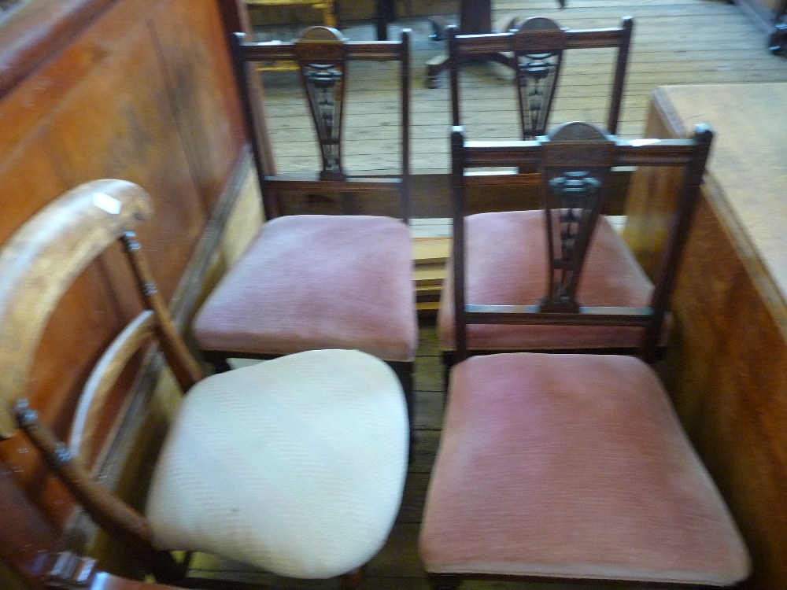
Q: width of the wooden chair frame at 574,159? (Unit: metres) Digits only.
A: 0.4
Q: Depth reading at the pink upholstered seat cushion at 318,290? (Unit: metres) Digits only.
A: 1.6
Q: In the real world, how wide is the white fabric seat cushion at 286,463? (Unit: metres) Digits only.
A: 0.4
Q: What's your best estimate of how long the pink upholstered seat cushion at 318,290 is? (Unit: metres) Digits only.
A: 0.4
